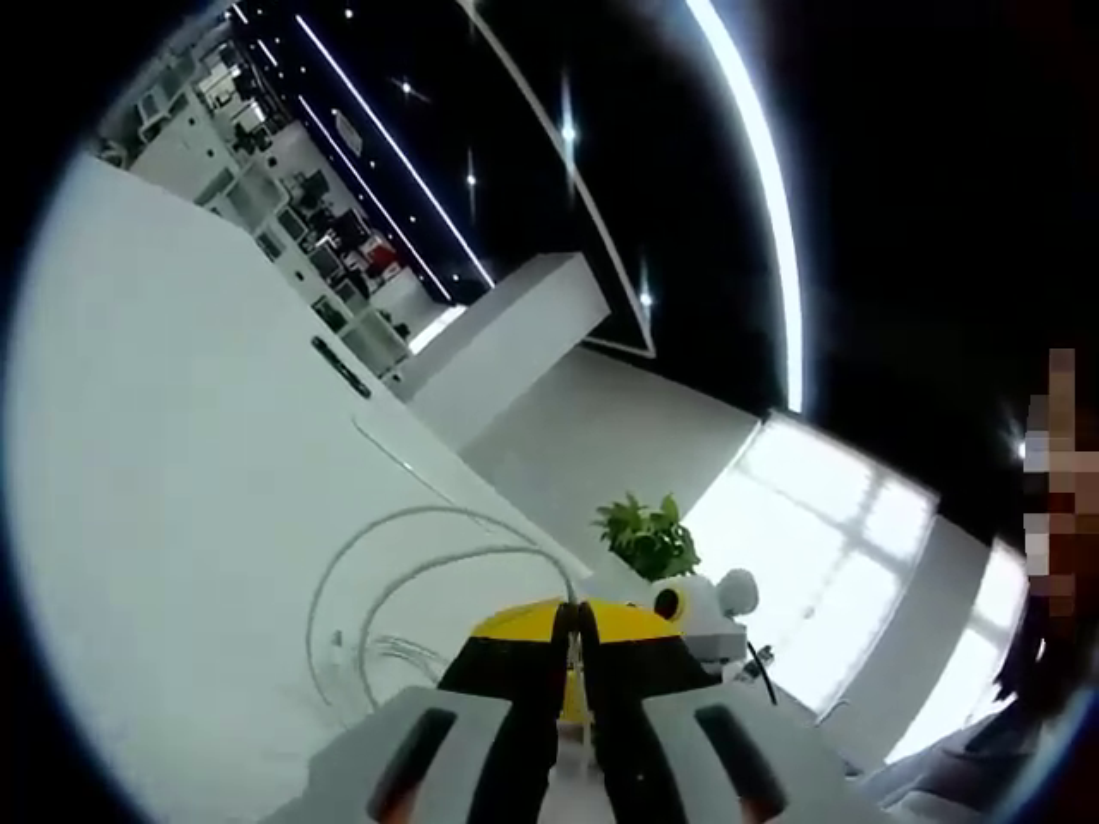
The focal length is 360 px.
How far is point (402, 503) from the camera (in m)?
0.32
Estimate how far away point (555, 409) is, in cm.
349.8
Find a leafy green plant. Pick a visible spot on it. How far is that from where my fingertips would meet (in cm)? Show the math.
Where the fingertips would meet: at (559, 572), depth ≈ 12.4 cm
Leafy green plant: at (646, 536), depth ≈ 93.0 cm
Forward = object depth - fingertip depth = 93.0 - 12.4 = 80.6 cm
Right of the fingertips ≈ 21.7 cm
Down from the fingertips ≈ 22.7 cm
Straight-line distance = √(forward² + right² + down²) = √(80.6² + 21.7² + 22.7²) = 86.5 cm
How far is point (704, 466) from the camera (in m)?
2.50
